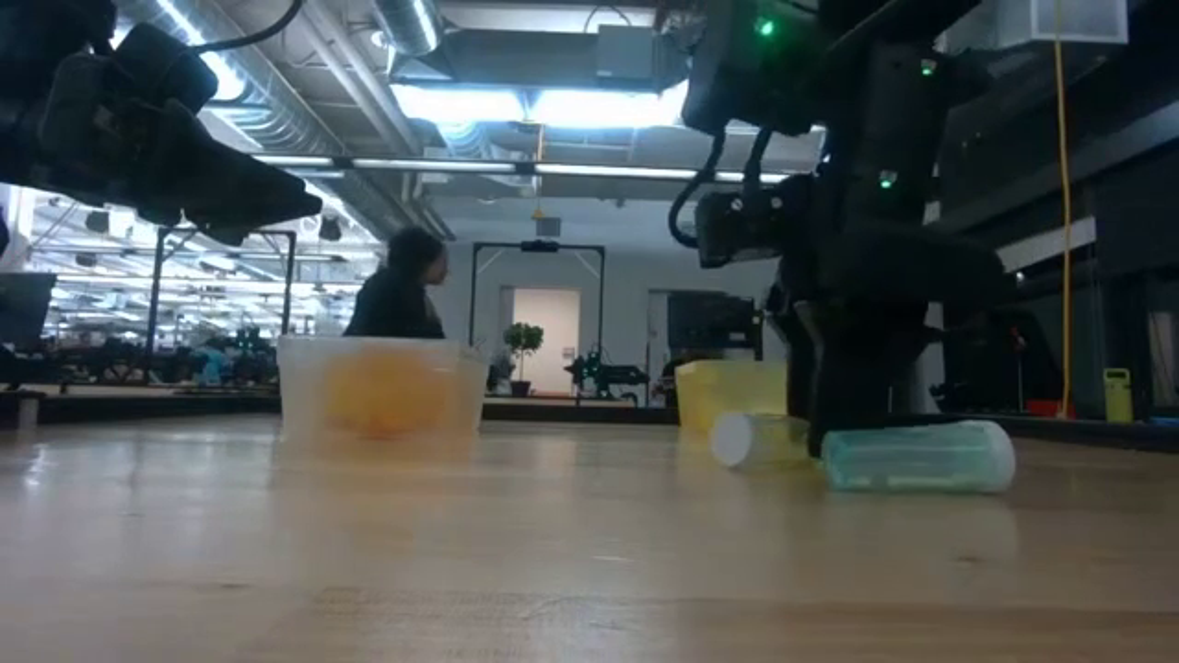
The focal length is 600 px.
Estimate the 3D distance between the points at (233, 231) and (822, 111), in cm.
38.4
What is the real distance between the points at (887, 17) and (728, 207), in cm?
14.3
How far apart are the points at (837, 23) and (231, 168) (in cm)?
34.7
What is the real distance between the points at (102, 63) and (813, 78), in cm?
34.5
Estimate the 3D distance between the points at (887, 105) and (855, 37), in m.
0.039
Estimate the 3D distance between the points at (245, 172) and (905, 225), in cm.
35.8
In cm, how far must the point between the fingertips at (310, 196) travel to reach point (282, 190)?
2.4
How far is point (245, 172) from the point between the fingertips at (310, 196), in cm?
4.0
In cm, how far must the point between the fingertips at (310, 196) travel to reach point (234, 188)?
4.5
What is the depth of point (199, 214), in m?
0.409
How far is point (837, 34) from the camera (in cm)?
28.5
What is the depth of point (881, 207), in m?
0.288
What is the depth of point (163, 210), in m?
0.394
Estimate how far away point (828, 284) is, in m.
0.245
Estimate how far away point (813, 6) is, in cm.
30.5
